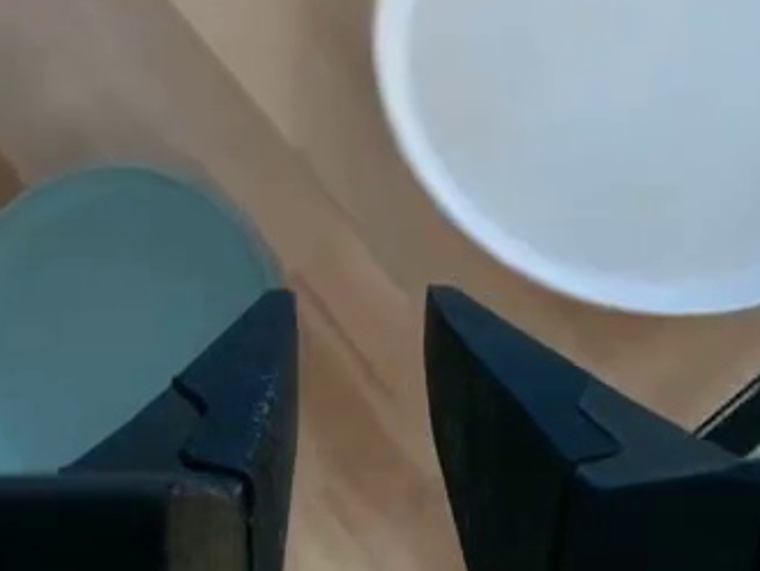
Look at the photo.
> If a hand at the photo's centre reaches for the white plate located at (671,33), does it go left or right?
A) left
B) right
B
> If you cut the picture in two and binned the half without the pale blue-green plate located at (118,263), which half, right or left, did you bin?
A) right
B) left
A
